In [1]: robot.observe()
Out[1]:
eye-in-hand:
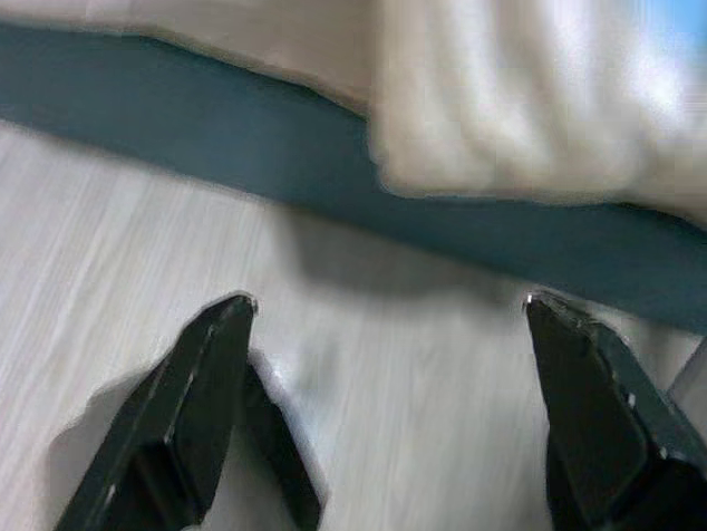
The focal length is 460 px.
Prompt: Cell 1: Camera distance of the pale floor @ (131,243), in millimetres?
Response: 429 millimeters.

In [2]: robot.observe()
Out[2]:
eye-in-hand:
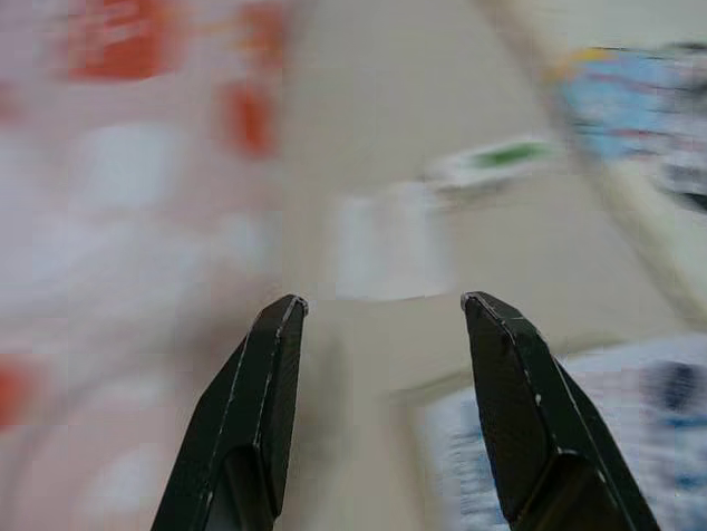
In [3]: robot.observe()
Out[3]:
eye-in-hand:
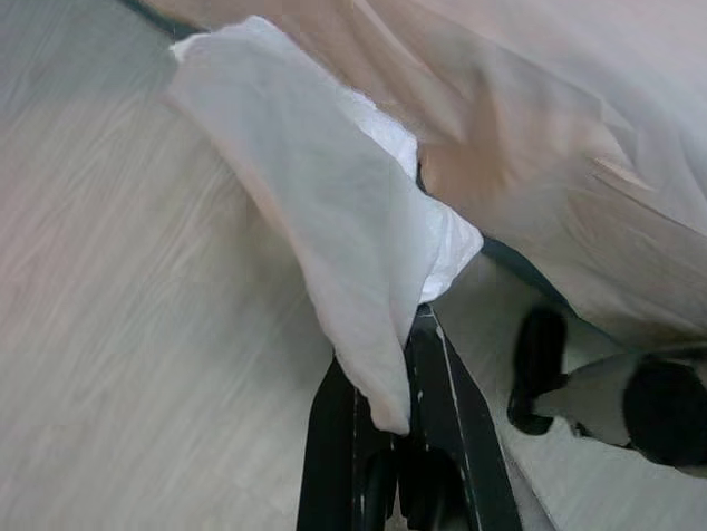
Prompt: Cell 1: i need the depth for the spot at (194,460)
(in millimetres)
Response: 74 millimeters.

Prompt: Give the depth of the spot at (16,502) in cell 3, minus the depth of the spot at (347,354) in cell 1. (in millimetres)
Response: 215 millimeters.

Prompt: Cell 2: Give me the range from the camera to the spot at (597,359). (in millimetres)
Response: 295 millimeters.

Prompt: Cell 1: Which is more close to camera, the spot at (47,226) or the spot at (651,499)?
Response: The spot at (651,499).

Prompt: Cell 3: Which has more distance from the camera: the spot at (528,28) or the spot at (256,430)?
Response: The spot at (256,430).

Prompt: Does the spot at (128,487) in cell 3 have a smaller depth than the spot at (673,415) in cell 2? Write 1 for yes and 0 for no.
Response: 0

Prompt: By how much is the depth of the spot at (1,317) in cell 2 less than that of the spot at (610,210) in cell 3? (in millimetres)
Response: 95 millimeters.

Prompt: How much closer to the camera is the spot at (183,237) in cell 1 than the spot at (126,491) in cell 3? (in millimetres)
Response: 238 millimeters.

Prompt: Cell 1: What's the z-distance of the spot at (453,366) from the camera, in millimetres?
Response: 480 millimeters.

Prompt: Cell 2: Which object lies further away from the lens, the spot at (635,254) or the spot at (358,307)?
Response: The spot at (635,254).

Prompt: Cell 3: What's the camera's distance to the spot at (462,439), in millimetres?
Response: 64 millimeters.

